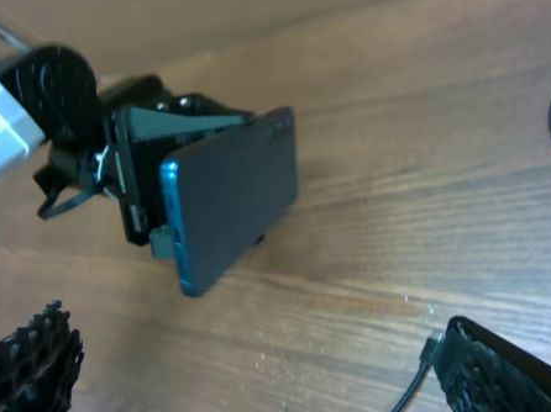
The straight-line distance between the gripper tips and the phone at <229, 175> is 147mm.
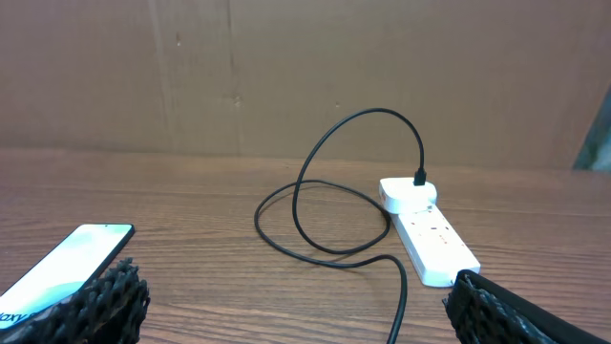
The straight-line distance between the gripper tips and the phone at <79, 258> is 372mm.
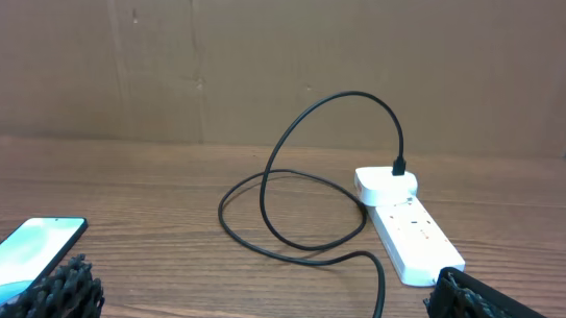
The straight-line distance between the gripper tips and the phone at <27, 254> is 372mm.
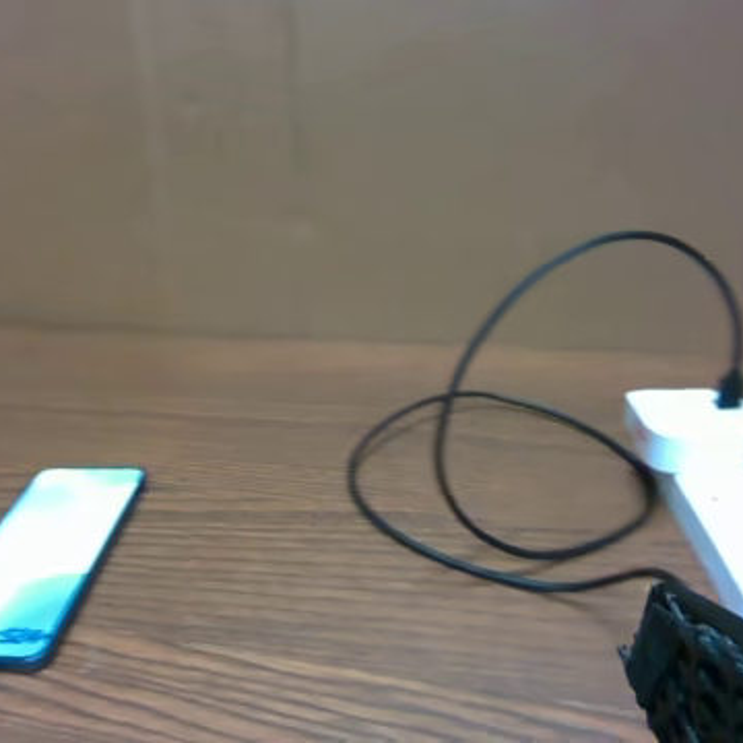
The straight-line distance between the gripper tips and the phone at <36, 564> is 321mm.
